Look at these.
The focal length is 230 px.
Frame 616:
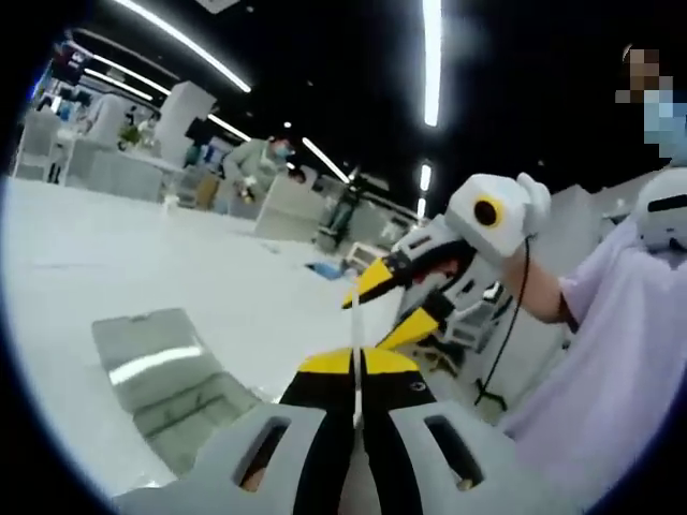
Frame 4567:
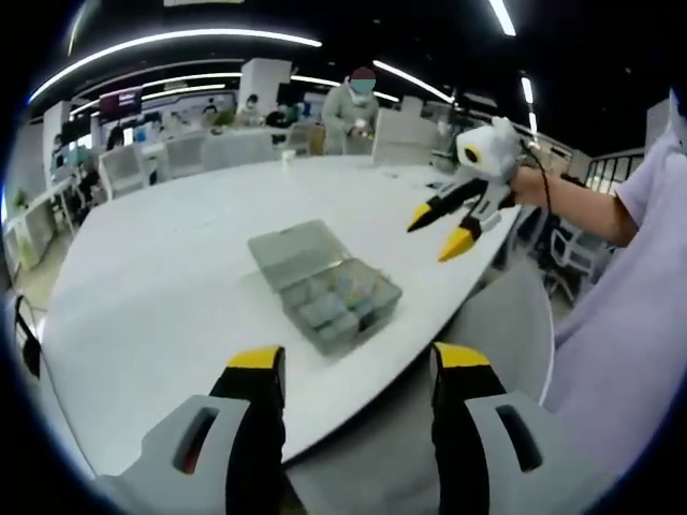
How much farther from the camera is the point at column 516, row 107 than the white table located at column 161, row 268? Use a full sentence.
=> With the white table located at column 161, row 268 set to zero depth, the point at column 516, row 107 sits at 3063mm.
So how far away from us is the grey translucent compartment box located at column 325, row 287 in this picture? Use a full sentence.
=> The depth of the grey translucent compartment box located at column 325, row 287 is 356mm.
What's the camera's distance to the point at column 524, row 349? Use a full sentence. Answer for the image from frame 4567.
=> The point at column 524, row 349 is at a depth of 184mm.
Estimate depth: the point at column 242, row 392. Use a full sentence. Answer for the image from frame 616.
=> The point at column 242, row 392 has a depth from the camera of 228mm.
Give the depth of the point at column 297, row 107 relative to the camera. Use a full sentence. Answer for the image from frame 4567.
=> The point at column 297, row 107 is at a depth of 3312mm.
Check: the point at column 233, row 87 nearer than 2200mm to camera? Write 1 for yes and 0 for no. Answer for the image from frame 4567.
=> 0
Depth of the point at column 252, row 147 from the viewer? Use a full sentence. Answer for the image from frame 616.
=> The estimated depth of the point at column 252, row 147 from the camera is 1433mm.
